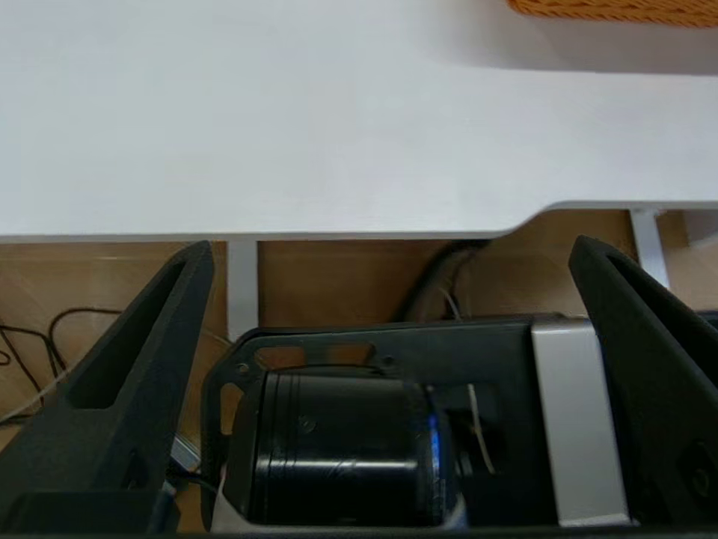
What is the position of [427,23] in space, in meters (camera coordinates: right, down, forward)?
(0.058, -0.207, 0.406)

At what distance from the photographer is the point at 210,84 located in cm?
36.6

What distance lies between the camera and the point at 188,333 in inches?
4.09

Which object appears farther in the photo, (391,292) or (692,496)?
(391,292)

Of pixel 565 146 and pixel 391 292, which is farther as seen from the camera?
pixel 391 292

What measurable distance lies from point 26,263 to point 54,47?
833 millimetres

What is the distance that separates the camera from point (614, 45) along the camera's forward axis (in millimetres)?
426

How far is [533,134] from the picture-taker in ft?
1.284

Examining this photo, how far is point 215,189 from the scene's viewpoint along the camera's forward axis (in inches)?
13.58

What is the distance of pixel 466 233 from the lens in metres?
0.363

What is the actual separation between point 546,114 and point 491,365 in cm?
21.2

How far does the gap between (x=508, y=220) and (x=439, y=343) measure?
0.354ft

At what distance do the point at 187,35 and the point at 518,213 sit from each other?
290 millimetres

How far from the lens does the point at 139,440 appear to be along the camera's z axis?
0.259 feet

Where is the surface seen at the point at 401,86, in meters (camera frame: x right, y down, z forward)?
(0.034, -0.146, 0.387)

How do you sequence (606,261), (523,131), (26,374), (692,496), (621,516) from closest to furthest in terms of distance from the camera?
(692,496)
(606,261)
(621,516)
(523,131)
(26,374)

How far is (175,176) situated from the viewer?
344mm
